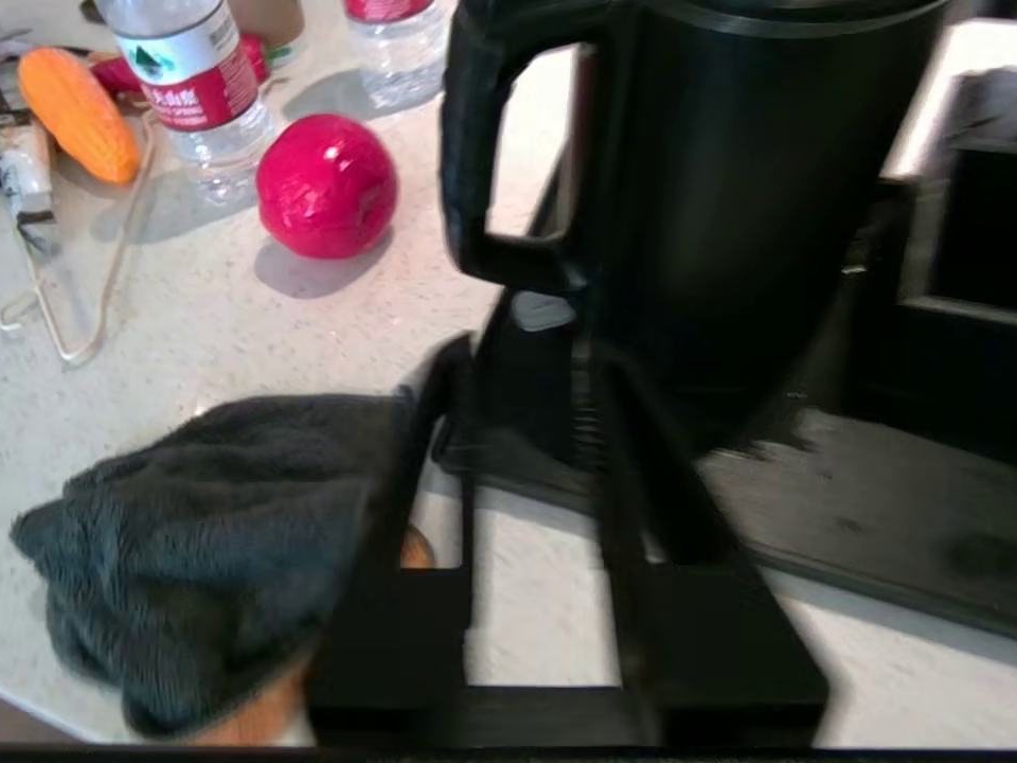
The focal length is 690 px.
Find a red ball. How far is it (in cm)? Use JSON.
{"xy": [326, 187], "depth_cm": 36.1}
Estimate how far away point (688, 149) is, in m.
0.23
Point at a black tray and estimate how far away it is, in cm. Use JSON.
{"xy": [903, 529], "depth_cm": 29.5}
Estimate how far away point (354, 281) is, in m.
0.40
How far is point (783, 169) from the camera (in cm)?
22.7
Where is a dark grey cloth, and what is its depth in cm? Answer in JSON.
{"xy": [215, 539], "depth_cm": 28.2}
